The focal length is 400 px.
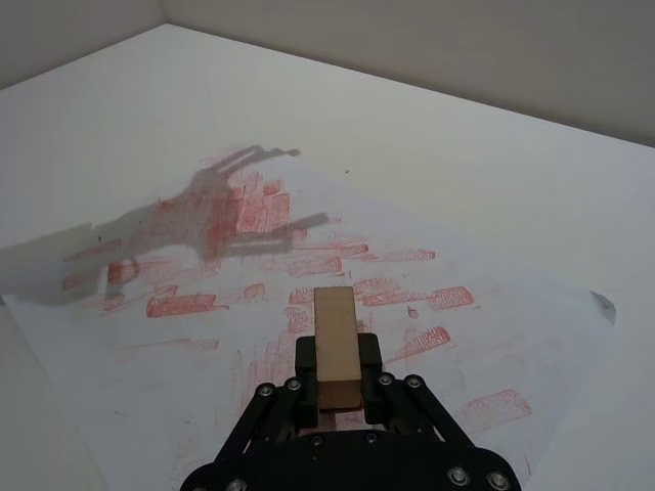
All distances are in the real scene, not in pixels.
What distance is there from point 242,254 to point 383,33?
26.1 cm

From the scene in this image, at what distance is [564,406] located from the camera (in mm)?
162

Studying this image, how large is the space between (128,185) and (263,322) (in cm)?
20.6

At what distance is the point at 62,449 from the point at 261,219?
0.549 ft

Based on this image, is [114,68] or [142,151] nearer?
[142,151]

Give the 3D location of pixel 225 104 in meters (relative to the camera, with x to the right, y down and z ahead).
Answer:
(-0.100, -0.140, 0.398)

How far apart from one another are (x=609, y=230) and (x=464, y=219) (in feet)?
0.243

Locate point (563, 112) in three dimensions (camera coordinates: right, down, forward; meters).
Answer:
(0.178, -0.101, 0.301)

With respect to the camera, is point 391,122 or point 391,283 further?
point 391,122

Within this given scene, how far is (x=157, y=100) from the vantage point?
0.439 m

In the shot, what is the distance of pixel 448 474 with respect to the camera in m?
0.098

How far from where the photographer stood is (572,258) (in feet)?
0.677

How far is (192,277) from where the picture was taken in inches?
10.15

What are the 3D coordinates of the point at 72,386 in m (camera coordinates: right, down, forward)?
(-0.139, 0.077, 0.218)

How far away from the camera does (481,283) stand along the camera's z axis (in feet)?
0.680

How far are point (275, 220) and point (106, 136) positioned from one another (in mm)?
253

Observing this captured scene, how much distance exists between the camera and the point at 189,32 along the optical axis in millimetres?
574

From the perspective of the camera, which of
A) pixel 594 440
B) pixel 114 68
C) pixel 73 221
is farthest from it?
pixel 114 68

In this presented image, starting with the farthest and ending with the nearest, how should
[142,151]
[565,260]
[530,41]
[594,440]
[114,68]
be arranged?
[114,68], [142,151], [530,41], [565,260], [594,440]

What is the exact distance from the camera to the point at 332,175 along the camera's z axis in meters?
0.292

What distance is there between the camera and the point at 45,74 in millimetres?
587

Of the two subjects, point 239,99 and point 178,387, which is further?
point 239,99

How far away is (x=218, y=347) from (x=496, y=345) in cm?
14.2
